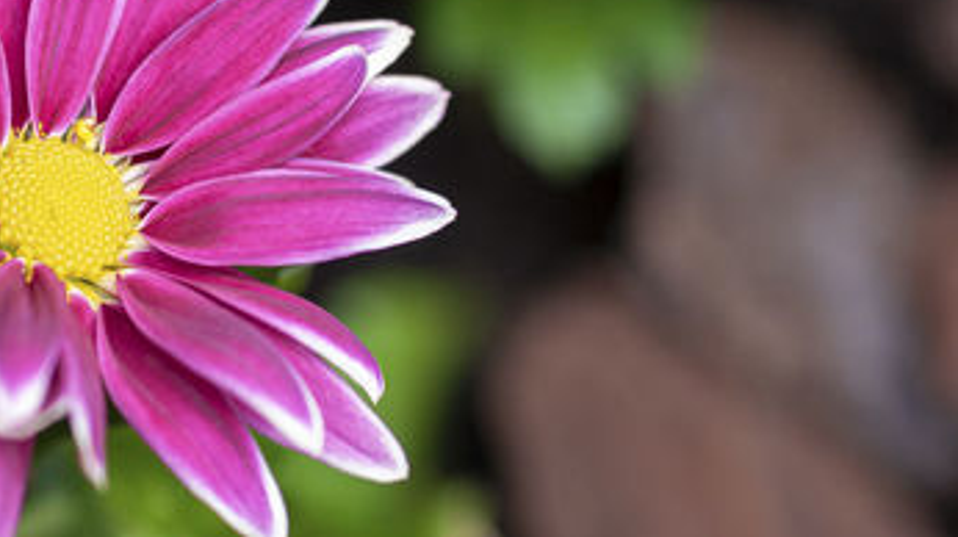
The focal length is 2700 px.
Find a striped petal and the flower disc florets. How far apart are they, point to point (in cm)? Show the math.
Striped petal: pixel (292, 217), depth ≈ 21.1 cm
Flower disc florets: pixel (62, 206), depth ≈ 21.4 cm
Difference in the image plane ≈ 1.8 cm
Depth difference = 21.4 - 21.1 = 0.3 cm
Straight-line distance = sqrt(difference in the image plane^2 + depth difference^2) = sqrt(1.8^2 + 0.3^2) = 1.8 cm
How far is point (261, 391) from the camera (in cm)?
19.7
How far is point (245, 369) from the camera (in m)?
0.199
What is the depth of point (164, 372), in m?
0.206
